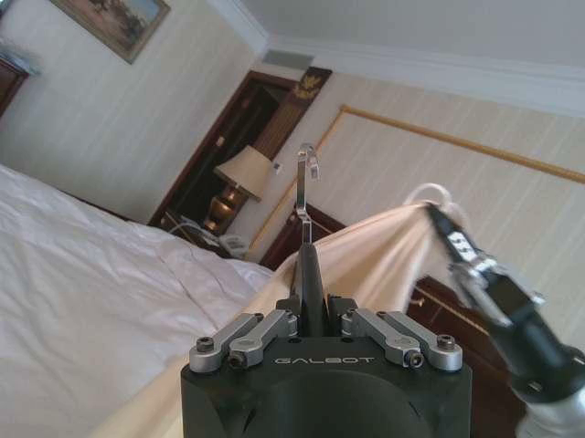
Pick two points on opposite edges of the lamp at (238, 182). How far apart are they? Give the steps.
Real size ≈ 59.6 cm
Edges: (209, 208), (267, 158)
Size in the image = sqrt((267 - 209)^2 + (208 - 158)^2) = 77 px
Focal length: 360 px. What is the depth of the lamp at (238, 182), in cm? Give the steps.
Distance = focal length * real size / size in the image = 360 * 59.6 / 77 = 278.6 cm
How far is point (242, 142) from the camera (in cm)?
377.3
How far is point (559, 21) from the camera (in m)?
1.730
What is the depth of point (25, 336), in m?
0.645
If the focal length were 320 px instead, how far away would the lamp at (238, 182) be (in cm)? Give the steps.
Distance = focal length * real size / size in the image = 320 * 59.6 / 77 = 247.7 cm
